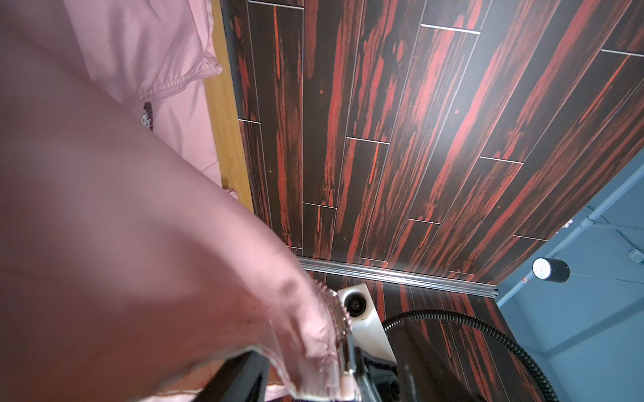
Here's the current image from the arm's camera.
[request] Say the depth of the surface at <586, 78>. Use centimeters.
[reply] 44.5
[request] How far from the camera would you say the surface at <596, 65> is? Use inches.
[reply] 16.9
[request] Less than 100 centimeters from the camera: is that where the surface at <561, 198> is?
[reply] Yes.
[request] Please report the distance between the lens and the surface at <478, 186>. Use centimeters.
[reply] 61.7
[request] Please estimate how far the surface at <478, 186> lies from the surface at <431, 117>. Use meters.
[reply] 0.241
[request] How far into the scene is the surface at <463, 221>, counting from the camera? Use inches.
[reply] 27.6
